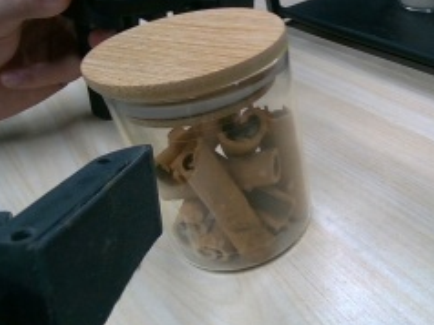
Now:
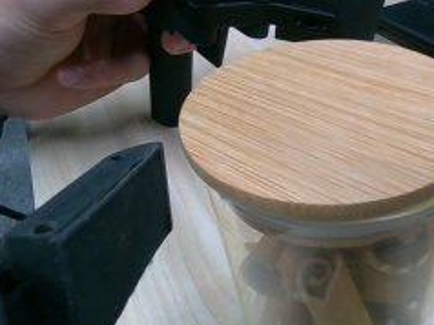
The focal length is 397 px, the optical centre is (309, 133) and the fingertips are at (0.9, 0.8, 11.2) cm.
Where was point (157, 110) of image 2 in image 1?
[97, 104]
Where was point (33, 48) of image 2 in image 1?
out of view
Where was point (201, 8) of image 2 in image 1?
[105, 0]
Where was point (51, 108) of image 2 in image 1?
out of view
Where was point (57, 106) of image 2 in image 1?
[4, 108]
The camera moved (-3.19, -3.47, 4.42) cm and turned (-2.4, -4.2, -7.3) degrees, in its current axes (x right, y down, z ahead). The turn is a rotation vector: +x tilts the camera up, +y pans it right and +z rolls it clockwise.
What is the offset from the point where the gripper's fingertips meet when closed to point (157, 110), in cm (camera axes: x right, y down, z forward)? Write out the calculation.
Same point in image 1: (97, 104)
Lens distortion: small
With the camera's turn undone = (97, 104) rotated by (2.4, 4.2, 7.3) degrees = (138, 64)
Parallax in y = 64 - 110 = -46 px
Pixels from centre = 64 - 133 = -69 px
Depth = (focal length · move down - pixels from centre · move ahead) / parallax = (397 · (-3.47) - (-69) · 4.42) / (-46) = (-1377.59 - (-304.98)) / (-46) = -1072.61 / (-46) = 23.3 cm
Right of the camera = (x - centre x) · depth / focal length = (157 - 309) · 23.3 / 397 = -8.9 cm
Down from the camera = (y - centre y) · depth / focal length = (110 - 133) · 23.3 / 397 = -1.3 cm
Offset = (right, down, depth) - fingertips = (-8.9, -1.3, 23.3) - (0.9, 0.8, 11.2) = (-9.8, -2.1, 12.1) cm
If I closed now, would that point be between the fingertips? no
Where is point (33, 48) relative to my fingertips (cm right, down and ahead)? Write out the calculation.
Same point in image 1: out of view, so can't triangulate
Depth ≈ 17.6 cm
Right of the camera = (x - centre x) · depth / focal length = (33 - 309) · 17.6 / 397 = -12.2 cm
Down from the camera = (y - centre y) · depth / focal length = (48 - 133) · 17.6 / 397 = -3.8 cm
Offset = (right, down, depth) - fingertips = (-12.2, -3.8, 17.6) - (0.9, 0.8, 11.2) = (-13.1, -4.6, 6.4) cm
If I closed now, would that point be between the fingertips? no
